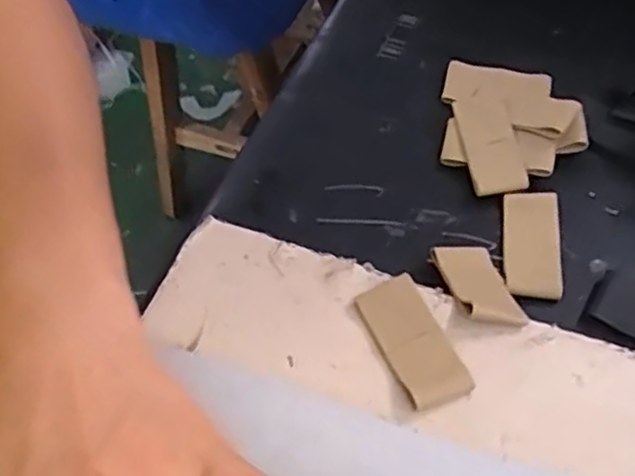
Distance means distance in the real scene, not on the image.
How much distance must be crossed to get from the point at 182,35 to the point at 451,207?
1.397 ft

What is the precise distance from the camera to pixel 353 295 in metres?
0.32

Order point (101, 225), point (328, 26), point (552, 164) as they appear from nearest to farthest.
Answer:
point (101, 225) → point (552, 164) → point (328, 26)

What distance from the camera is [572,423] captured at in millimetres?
278

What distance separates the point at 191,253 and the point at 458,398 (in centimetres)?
14.4

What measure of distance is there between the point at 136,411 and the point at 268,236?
0.418 feet

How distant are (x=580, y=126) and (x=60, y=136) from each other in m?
0.26

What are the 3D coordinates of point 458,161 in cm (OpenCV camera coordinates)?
(7.8, -4.2, 37.9)

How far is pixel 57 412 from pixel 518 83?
301 millimetres

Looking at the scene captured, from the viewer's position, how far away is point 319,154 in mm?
401

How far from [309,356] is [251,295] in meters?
0.04

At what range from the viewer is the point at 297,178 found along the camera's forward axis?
0.39 metres

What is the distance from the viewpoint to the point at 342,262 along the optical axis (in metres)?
0.33

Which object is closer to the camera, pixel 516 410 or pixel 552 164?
pixel 516 410

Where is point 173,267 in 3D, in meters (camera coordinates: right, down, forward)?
(-0.068, 0.014, 0.336)

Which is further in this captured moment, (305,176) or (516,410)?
(305,176)

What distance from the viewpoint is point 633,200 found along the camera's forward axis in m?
0.36

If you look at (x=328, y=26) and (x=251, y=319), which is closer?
(x=251, y=319)

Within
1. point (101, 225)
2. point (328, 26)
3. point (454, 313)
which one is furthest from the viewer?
point (328, 26)

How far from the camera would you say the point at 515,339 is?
29.9cm

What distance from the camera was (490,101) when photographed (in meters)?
0.39

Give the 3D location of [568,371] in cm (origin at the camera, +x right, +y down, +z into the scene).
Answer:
(10.7, 5.7, 29.0)

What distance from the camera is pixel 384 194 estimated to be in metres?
0.38
